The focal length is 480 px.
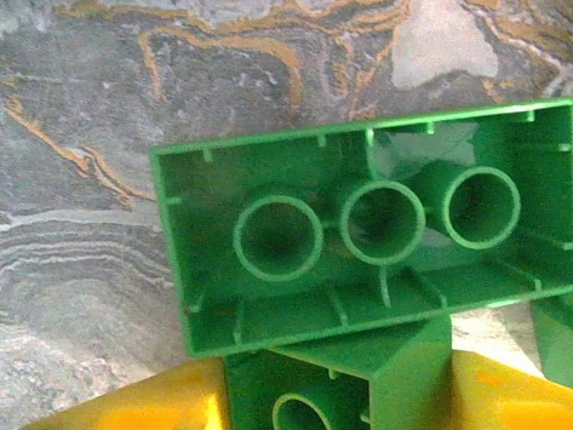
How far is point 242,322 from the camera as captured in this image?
82mm

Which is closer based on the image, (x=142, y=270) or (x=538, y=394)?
(x=538, y=394)

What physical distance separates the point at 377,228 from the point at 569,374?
0.05 meters

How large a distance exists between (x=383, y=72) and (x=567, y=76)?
3.9cm

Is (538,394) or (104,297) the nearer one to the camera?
(538,394)

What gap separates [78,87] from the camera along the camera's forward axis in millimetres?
86

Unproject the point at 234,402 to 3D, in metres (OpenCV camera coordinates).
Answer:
(-0.009, 0.032, 0.082)

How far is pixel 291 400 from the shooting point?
0.08 meters

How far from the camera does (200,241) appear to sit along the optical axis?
0.295 feet

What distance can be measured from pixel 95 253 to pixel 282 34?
5.3 cm

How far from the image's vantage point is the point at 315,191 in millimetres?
90

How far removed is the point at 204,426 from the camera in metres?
0.07

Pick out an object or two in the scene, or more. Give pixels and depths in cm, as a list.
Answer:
- long green brick (367, 222): 8.9 cm
- small green brick (343, 397): 7.8 cm

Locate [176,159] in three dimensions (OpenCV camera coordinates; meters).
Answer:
(-0.019, -0.010, 0.083)

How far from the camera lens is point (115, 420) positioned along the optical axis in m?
0.07

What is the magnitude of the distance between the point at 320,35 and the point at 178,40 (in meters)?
0.03

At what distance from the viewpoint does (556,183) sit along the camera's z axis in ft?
0.24
